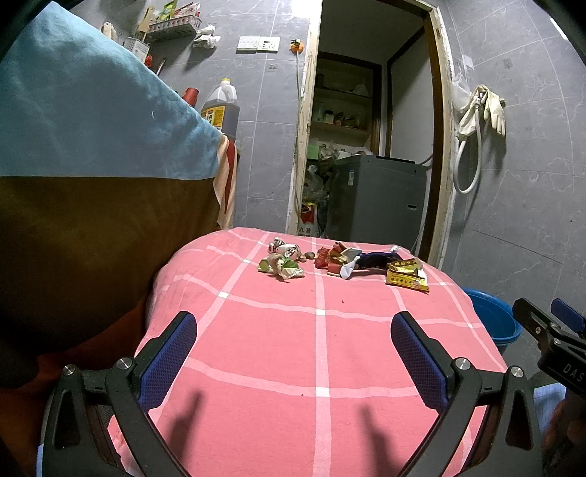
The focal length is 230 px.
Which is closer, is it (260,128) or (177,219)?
(177,219)

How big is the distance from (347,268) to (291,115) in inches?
27.66

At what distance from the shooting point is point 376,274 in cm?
35.7

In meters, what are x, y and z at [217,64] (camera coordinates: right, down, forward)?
(-0.309, -0.727, 0.723)

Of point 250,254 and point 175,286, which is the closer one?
point 175,286

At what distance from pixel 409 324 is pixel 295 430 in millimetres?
91

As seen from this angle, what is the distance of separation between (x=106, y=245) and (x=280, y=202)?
0.725 meters

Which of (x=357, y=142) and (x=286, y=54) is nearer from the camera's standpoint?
(x=286, y=54)

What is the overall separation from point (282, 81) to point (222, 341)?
3.024 feet

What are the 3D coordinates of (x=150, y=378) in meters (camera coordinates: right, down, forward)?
(-0.050, 0.048, 0.058)

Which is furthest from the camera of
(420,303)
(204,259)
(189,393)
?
(204,259)

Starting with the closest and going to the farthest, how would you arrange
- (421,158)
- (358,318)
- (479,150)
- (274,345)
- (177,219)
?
(274,345)
(358,318)
(177,219)
(479,150)
(421,158)

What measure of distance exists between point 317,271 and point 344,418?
238mm

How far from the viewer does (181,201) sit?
35.3 cm

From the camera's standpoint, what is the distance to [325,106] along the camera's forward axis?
77.80 inches

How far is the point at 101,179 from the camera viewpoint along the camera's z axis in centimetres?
15.5

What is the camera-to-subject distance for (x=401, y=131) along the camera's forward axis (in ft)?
5.404

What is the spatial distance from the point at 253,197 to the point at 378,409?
81.9cm

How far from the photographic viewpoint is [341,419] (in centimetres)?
11.2

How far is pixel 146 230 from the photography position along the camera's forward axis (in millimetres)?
254

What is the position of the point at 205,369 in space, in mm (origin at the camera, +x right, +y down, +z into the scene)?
(-64, 94, 140)

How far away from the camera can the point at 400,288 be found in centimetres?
29.9

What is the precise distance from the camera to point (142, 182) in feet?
0.743
